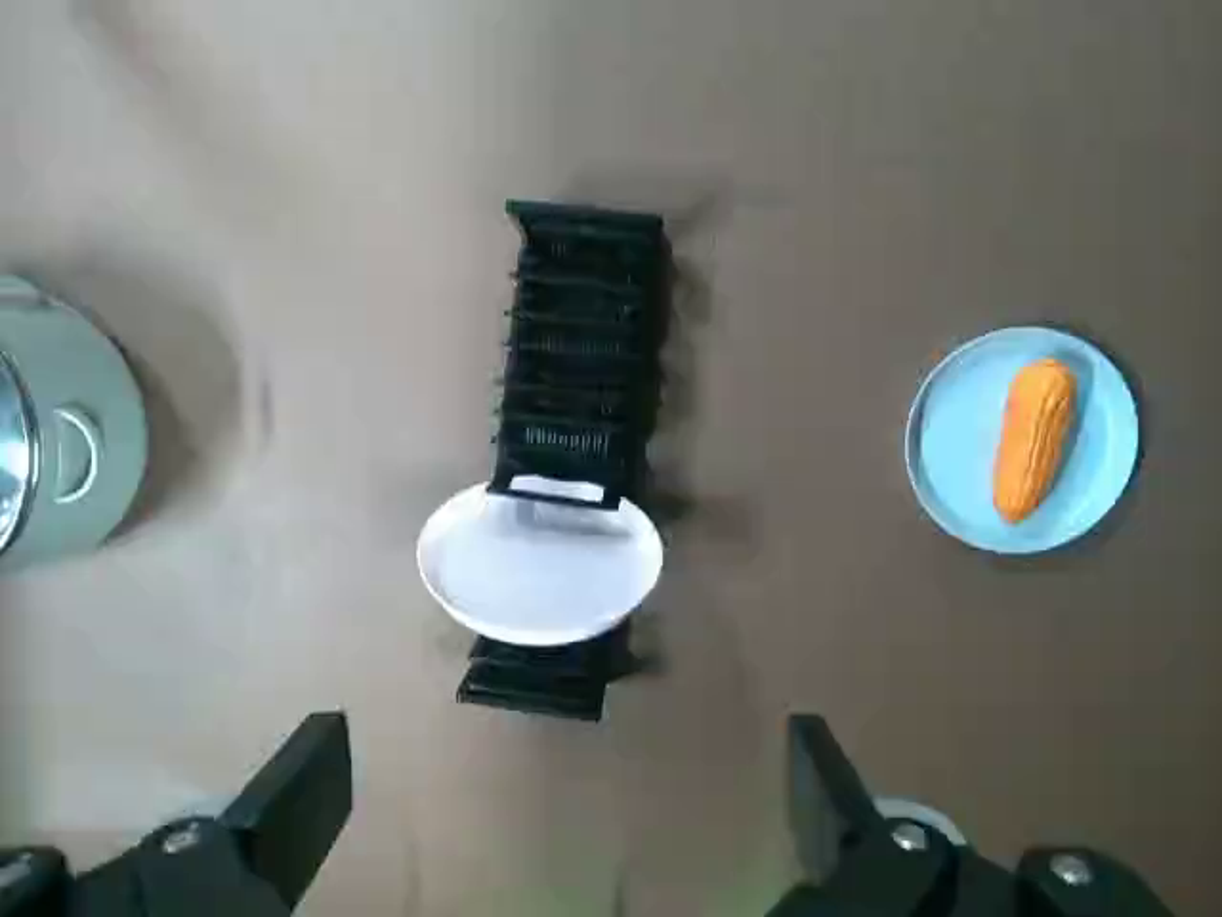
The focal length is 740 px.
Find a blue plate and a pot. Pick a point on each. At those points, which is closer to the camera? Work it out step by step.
Blue plate: pixel (951, 438), depth ≈ 61.8 cm
Pot: pixel (73, 430), depth ≈ 56.1 cm
Comparison: 56.1 < 61.8
Answer: pot
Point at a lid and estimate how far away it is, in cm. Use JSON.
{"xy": [20, 463], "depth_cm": 56.8}
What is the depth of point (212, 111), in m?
0.634
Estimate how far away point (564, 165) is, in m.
0.619
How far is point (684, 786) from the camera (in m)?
0.673
